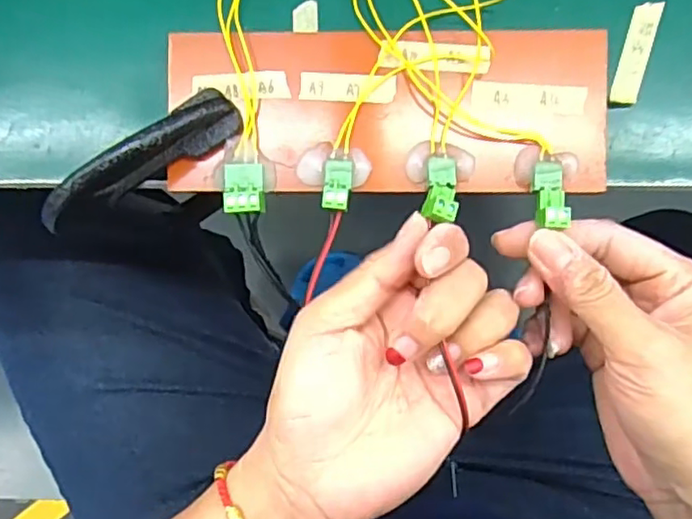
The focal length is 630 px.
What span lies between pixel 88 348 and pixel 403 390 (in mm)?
260

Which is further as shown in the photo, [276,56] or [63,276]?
[63,276]

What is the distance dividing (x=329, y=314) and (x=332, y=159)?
69 mm

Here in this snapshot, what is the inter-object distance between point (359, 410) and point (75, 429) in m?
0.28

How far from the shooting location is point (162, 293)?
1.531 feet

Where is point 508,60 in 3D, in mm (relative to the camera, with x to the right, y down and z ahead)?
(76, -93, 293)

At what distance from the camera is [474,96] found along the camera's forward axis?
0.923 ft

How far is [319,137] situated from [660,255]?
0.513 feet

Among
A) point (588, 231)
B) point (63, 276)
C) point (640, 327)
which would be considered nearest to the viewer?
point (640, 327)

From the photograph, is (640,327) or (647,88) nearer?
(640,327)

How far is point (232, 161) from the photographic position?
0.28 m

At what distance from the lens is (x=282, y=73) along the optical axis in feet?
0.93

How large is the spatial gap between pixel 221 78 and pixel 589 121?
16.7 centimetres

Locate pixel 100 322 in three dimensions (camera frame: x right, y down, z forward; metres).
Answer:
(-0.171, 0.044, 0.438)

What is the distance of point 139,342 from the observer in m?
0.44

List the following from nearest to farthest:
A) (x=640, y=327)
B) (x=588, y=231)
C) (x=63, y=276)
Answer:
(x=640, y=327) < (x=588, y=231) < (x=63, y=276)

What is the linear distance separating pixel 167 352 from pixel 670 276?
1.074 ft

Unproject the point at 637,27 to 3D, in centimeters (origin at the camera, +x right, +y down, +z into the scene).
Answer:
(13.5, -10.7, 29.0)

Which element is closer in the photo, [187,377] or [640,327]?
[640,327]

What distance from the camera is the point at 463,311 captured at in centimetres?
25.3

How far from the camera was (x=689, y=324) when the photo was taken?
256mm

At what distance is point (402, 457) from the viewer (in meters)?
0.26

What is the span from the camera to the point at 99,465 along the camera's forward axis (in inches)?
17.30
